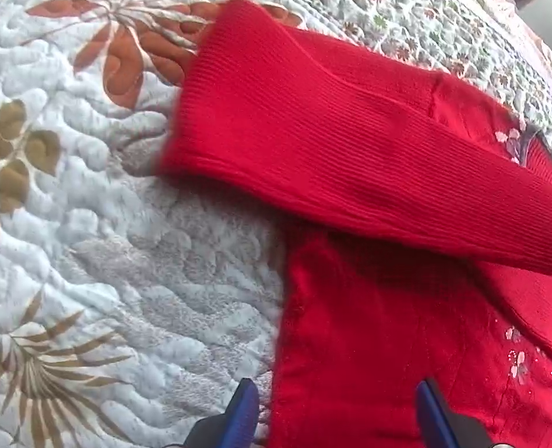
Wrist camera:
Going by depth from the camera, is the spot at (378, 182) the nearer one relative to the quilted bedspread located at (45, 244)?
No.
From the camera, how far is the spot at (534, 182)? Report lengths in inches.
About 8.4 in.
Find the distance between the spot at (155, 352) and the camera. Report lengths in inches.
That's 6.5 in.
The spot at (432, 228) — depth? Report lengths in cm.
20.3 cm or so.
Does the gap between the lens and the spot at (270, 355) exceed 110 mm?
Yes.
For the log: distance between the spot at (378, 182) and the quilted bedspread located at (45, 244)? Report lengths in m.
Around 0.186 m, point to point.
